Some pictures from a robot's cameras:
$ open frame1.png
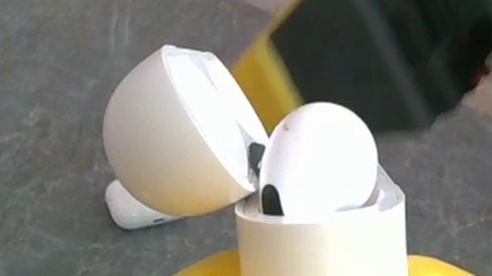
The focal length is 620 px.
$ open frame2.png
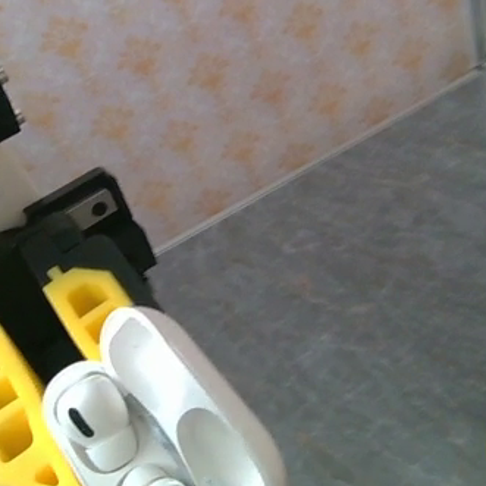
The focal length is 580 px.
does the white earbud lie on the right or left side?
left
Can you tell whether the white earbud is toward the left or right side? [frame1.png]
right
